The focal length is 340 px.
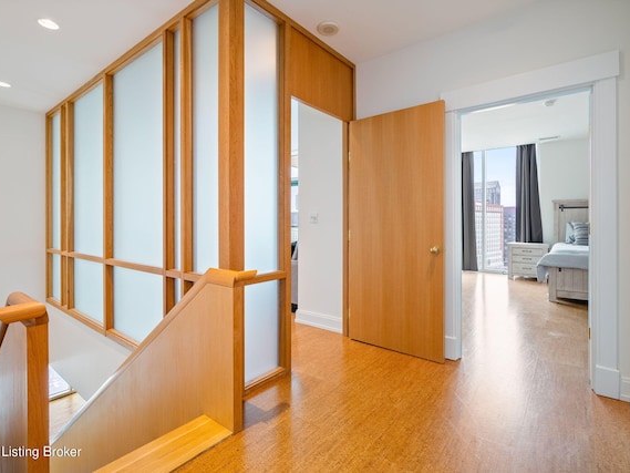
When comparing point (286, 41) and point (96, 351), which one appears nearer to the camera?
point (286, 41)

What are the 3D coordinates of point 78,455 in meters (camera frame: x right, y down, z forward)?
(-1.73, 1.60, 2.44)

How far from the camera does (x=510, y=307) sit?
4292mm

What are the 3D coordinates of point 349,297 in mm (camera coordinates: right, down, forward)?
(317, 565, 3133)

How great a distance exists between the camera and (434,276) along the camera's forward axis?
8.41 feet

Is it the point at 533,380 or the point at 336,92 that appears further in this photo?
the point at 336,92

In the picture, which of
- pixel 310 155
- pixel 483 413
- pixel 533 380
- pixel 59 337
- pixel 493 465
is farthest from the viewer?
pixel 59 337

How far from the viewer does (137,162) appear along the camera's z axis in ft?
9.65

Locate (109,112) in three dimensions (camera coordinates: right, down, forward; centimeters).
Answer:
(-199, -120, 322)

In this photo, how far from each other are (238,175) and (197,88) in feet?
2.69

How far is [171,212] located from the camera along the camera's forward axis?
2.56 metres

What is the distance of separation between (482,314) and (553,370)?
1585 millimetres

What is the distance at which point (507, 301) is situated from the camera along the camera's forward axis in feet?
15.1

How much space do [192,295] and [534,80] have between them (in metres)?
2.56

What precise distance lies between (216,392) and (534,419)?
1.69 meters

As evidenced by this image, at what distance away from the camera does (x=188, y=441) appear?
1583 millimetres

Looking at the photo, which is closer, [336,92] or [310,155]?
[336,92]

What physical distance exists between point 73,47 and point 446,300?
379cm

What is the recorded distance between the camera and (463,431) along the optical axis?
1.72 metres

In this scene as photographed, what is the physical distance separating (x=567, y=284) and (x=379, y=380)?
356 centimetres

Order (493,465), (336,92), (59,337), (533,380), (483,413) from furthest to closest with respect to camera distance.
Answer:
(59,337) > (336,92) > (533,380) > (483,413) > (493,465)

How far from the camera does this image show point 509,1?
2.25 metres

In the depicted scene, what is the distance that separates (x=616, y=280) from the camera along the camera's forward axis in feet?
6.60
